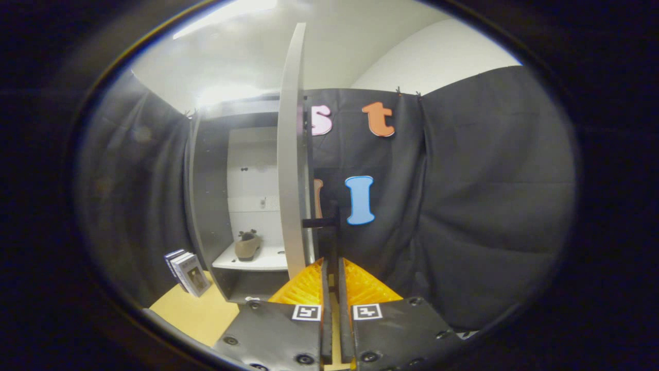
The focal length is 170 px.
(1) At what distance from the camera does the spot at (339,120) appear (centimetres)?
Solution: The depth is 54.3 centimetres.
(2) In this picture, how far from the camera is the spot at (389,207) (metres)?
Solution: The depth is 0.593 metres.
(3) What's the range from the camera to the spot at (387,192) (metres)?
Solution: Somewhere near 0.598 metres.
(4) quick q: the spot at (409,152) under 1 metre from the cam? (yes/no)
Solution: yes
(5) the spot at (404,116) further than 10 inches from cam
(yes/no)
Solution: yes
